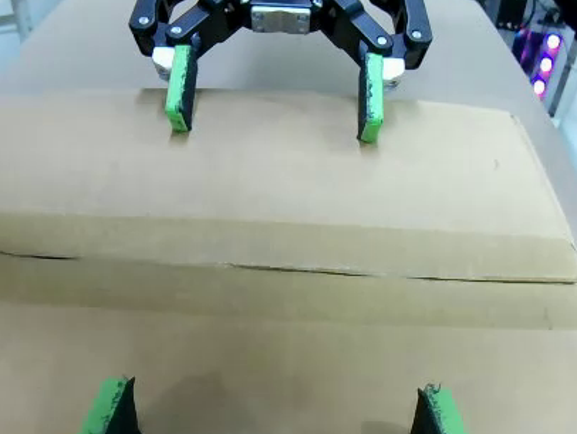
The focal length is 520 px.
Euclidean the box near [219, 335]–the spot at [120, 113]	14.8cm
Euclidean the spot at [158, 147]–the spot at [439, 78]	35.3cm
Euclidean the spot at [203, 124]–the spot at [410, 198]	10.8cm
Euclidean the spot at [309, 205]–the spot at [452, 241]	6.1cm
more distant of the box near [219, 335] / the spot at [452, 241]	the spot at [452, 241]
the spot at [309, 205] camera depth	21.6cm
